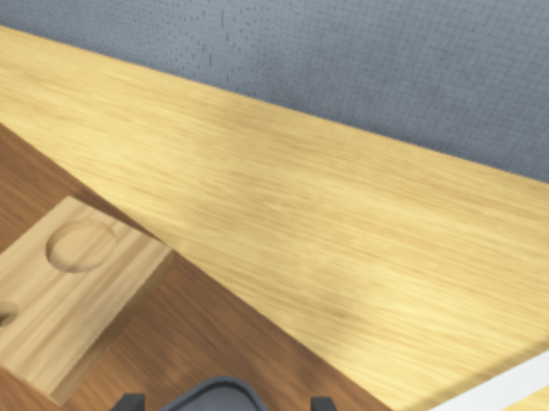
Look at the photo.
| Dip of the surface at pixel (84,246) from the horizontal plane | 0 deg |
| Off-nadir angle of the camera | 42 deg |
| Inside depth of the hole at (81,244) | 8 millimeters |
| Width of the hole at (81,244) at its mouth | 36 millimeters |
